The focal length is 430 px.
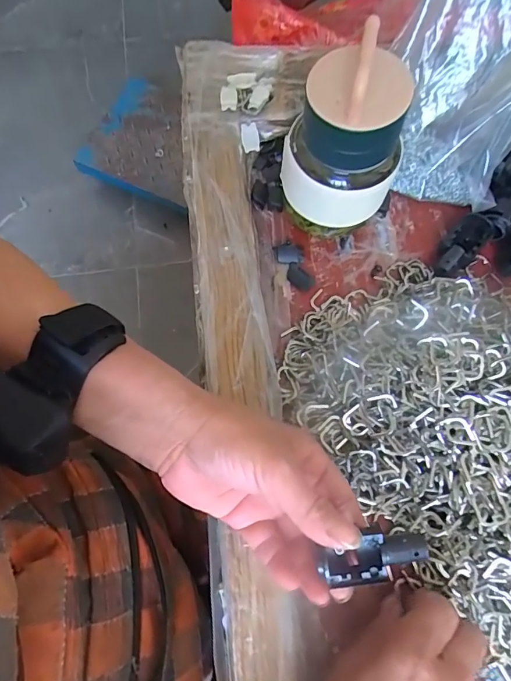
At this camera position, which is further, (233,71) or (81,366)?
(233,71)

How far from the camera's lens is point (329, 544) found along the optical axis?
0.655ft

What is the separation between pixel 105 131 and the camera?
122.6 cm

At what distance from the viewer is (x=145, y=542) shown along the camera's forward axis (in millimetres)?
298

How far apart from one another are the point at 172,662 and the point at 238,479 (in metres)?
0.183

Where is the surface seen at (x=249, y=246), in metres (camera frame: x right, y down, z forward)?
(-0.004, -0.070, 0.320)

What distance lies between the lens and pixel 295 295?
32.6 cm

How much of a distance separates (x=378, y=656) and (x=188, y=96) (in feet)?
1.346

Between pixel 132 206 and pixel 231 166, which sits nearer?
pixel 231 166

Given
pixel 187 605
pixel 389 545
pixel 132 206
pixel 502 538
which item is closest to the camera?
pixel 389 545

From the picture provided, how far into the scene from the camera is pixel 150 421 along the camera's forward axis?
220 mm

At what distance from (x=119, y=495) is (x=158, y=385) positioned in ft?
0.397

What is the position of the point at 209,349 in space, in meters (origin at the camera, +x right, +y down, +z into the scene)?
(-0.032, 0.006, 0.295)

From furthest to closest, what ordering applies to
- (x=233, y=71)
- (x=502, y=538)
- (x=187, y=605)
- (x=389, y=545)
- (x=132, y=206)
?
(x=132, y=206) > (x=233, y=71) > (x=187, y=605) > (x=502, y=538) > (x=389, y=545)

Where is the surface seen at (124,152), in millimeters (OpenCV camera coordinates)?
(-354, -506, 1164)

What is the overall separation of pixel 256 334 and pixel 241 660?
190mm

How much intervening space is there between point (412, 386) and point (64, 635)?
22.7cm

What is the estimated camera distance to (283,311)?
32.3 centimetres

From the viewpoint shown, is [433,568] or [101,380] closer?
[101,380]

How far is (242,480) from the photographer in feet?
0.680

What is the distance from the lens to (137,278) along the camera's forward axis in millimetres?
1129

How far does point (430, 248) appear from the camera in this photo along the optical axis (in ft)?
1.123

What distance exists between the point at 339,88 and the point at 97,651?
34.3 centimetres
